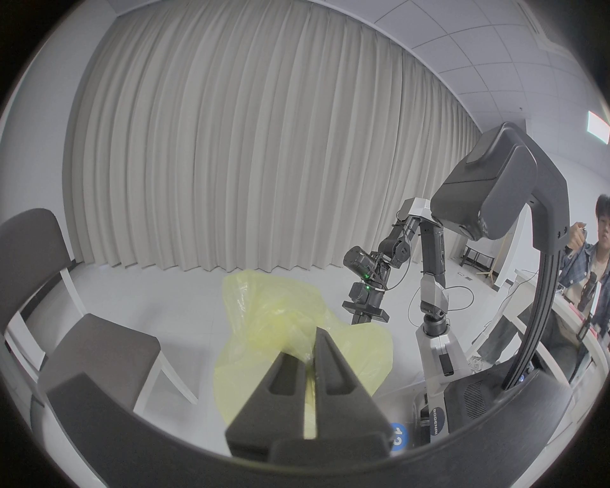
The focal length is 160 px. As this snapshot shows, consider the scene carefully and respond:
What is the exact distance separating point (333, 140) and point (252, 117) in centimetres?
69.4

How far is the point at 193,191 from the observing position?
1.154 metres

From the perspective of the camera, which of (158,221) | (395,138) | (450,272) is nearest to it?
(158,221)

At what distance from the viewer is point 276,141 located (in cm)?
115.4

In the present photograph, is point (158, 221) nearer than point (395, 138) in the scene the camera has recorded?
Yes

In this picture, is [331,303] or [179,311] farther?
[331,303]

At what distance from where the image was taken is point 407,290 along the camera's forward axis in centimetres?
146.5

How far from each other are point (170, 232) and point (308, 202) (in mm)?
1256

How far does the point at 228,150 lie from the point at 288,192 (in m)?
0.596

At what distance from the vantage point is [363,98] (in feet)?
3.587

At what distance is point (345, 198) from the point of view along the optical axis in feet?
4.854

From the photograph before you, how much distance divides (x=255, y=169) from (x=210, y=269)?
965 millimetres

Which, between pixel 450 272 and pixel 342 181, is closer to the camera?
pixel 342 181

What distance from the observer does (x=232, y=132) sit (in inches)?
40.31

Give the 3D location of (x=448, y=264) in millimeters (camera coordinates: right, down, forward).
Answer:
(2396, 333, 2191)

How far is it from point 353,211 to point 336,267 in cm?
64.1

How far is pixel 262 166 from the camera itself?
1237mm

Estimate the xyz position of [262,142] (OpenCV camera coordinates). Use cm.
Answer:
(-33.8, -81.2, 114.2)

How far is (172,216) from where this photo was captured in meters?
1.123

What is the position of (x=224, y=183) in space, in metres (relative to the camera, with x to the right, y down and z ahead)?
(-0.636, -0.484, 1.167)

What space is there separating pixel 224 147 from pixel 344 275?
158.2 cm

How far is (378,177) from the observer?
1420 millimetres

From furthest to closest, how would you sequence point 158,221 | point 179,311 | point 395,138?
point 395,138 → point 158,221 → point 179,311
